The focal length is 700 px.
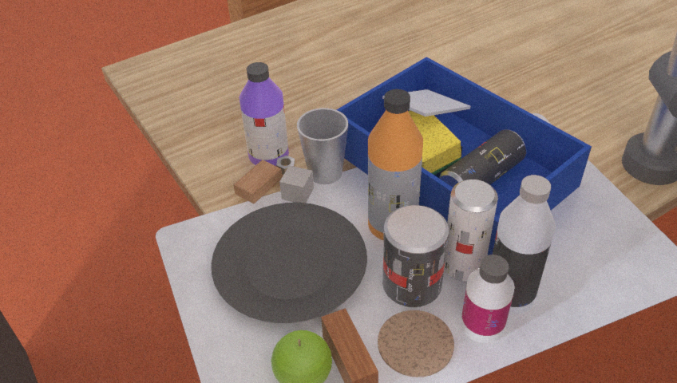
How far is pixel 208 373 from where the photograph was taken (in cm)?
79.5

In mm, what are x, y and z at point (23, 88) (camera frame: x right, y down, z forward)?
(-1026, -334, 2275)

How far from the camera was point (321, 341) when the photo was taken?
75.9 centimetres

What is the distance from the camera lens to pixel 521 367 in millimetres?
1498

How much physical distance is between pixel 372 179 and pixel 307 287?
157mm

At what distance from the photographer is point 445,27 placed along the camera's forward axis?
129.9 cm

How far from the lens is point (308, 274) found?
34.95 inches

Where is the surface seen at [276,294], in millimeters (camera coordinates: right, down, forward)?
(-77, 128, 866)

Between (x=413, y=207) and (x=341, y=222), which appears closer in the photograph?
(x=413, y=207)

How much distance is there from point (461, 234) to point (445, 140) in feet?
0.618

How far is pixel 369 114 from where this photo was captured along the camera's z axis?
41.85 inches

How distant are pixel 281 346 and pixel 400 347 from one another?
14.5 cm

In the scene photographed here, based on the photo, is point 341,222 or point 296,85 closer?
point 341,222

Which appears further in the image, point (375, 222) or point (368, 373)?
point (375, 222)

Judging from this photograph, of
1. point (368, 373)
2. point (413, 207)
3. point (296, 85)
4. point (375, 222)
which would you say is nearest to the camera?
point (368, 373)

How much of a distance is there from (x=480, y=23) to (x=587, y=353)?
2.470 ft

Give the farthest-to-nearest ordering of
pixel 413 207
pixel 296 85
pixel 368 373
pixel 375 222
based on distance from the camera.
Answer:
pixel 296 85 > pixel 375 222 > pixel 413 207 > pixel 368 373

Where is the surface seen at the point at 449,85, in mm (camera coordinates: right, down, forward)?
(173, -164, 1083)

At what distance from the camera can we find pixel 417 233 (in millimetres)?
790

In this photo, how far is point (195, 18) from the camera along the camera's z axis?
2.556m

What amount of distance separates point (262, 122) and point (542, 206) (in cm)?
41.9

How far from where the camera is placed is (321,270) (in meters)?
0.891

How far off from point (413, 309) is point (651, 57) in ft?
2.260
